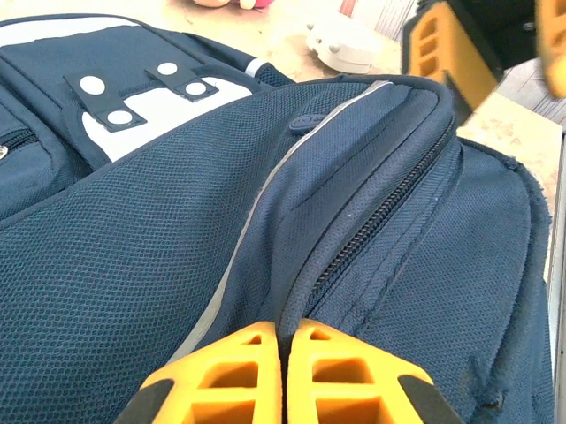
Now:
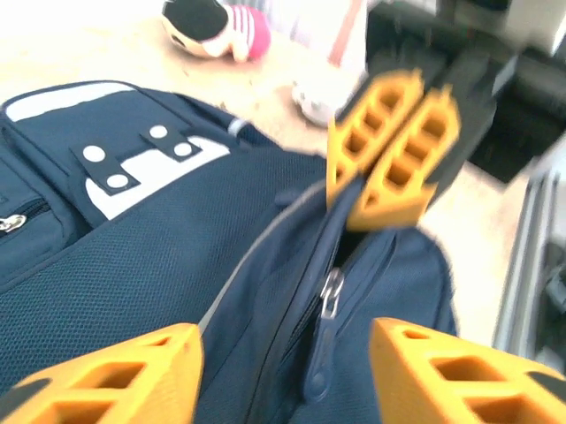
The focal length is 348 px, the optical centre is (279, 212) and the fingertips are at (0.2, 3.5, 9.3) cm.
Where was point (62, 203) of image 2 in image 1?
[52, 135]
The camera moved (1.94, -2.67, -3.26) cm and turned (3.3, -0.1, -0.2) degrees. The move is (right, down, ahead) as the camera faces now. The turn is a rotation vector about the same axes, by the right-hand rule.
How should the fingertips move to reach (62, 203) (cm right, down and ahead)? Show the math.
Same point in image 1: (52, 135)
Lens distortion: small
With the camera's turn undone = (52, 135) rotated by (-3.3, 0.1, 0.2) degrees = (56, 155)
Disparity in y = 155 − 203 = -48 px
Pixels from centre = 155 − 212 = -57 px
Depth = (focal length × move down − pixels from centre × move ahead) / disparity = (348 × (-2.67) − (-57) × (-3.26)) / (-48) = (-929.16 − 185.82) / (-48) = -1114.98 / (-48) = 23.2 cm
Right of the camera ≈ -14.7 cm
Down from the camera ≈ -0.6 cm
From the fingertips = (right, down, depth) − fingertips = (-14.7, -0.6, 23.2) − (0.2, 3.5, 9.3) = (-14.9, -4.1, 13.9) cm
If I closed now, would that point be between the fingertips? no
